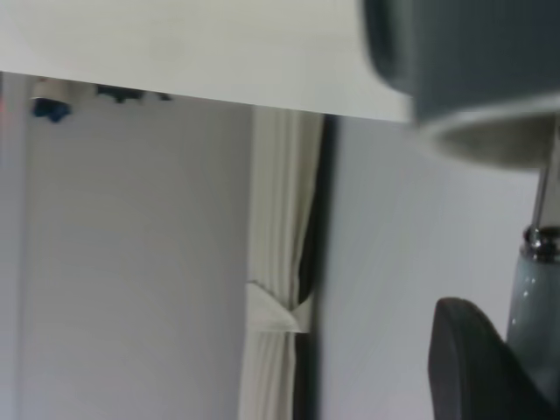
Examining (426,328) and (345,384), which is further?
(345,384)

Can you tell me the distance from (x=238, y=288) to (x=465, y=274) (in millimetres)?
927

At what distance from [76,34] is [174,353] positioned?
116.8cm

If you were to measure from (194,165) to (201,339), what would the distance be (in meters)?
0.48

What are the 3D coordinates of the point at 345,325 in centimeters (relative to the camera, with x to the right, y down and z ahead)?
(11.4, 21.1, 103.4)

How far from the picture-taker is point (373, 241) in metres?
0.92

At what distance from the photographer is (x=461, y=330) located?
108 mm

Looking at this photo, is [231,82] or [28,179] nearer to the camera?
[231,82]

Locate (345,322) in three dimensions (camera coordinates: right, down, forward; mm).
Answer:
(114, 205, 1035)

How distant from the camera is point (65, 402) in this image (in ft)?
4.64

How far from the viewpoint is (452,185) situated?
0.68 m

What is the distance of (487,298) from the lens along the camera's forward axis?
1.956 feet

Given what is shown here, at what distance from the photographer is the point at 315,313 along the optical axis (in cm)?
121.8

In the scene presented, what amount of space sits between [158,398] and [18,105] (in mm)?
857

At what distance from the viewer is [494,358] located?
9.7 centimetres

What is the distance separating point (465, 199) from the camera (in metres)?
0.65

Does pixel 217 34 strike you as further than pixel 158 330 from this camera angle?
No
